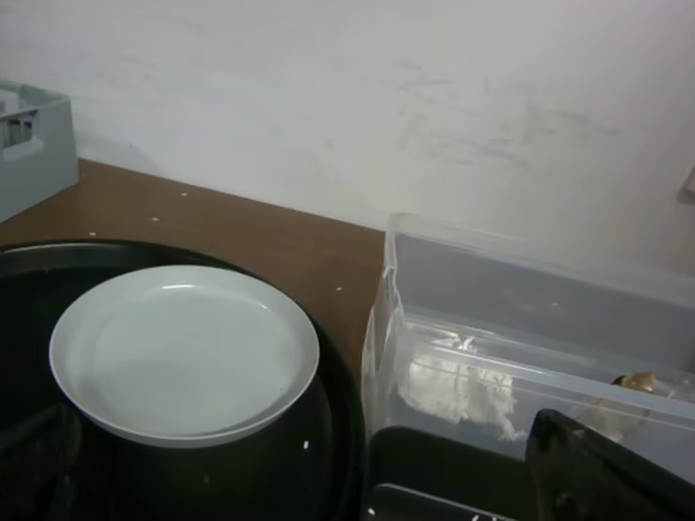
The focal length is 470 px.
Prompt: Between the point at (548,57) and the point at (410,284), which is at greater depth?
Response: The point at (548,57) is farther.

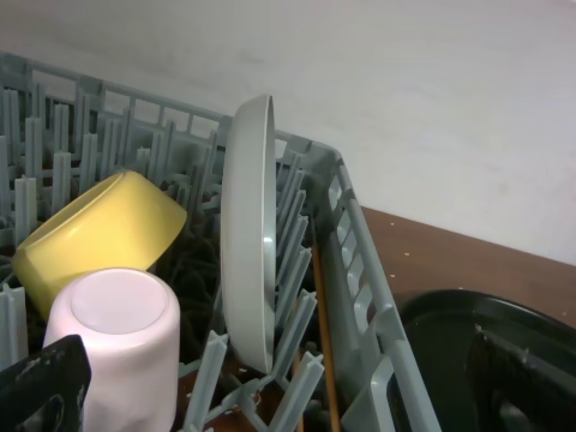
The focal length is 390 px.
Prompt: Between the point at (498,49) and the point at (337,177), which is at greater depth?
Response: The point at (498,49) is farther.

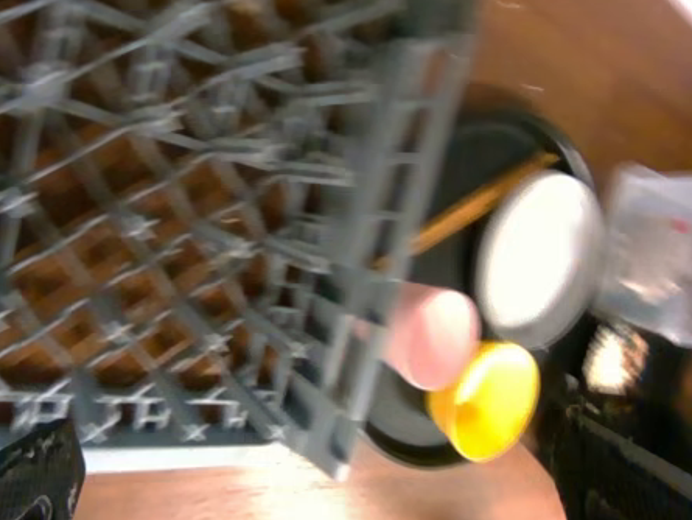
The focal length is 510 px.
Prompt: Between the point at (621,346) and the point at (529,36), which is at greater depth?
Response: The point at (621,346) is farther.

